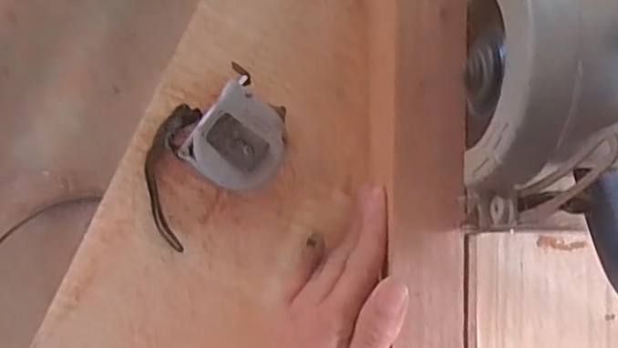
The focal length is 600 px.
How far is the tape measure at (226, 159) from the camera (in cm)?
38.1
